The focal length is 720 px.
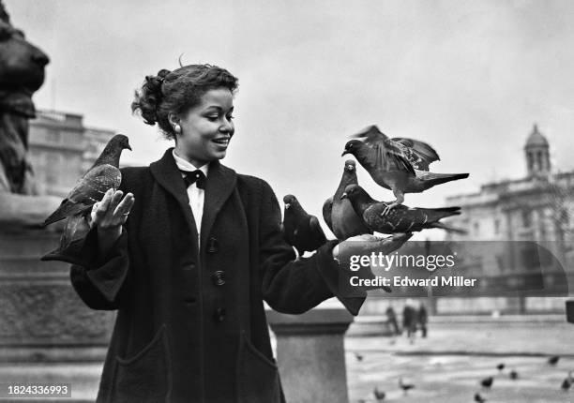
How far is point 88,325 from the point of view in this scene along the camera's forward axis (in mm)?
4051

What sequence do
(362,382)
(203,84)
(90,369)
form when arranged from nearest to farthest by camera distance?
(203,84) < (90,369) < (362,382)

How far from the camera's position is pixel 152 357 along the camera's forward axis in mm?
1890

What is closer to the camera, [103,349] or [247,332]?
[247,332]

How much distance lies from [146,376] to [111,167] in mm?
556

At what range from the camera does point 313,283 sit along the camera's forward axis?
73.4 inches

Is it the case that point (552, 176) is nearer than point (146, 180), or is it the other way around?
point (146, 180)

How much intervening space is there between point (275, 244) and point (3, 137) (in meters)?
3.03

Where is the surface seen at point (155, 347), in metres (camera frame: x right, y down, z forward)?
(-0.35, 0.39, 1.90)

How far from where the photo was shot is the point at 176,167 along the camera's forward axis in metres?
2.05

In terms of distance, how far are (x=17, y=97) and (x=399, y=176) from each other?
3492 millimetres

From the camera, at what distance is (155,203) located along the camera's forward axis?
200cm

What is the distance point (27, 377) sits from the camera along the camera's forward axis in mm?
3926

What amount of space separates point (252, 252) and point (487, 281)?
2.21ft

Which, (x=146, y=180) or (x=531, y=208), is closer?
(x=146, y=180)

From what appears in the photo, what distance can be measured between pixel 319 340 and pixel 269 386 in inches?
101

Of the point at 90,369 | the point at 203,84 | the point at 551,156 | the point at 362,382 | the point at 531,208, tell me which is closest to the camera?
the point at 203,84

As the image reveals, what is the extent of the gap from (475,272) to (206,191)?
0.77 meters

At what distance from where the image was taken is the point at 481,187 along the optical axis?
3806 cm

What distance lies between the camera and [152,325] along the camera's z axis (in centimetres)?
196

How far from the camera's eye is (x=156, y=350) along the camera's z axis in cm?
190

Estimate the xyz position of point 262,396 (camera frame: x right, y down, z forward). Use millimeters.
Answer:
(-68, 534, 1961)

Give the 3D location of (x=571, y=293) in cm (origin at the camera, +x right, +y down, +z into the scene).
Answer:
(86, 28, 216)
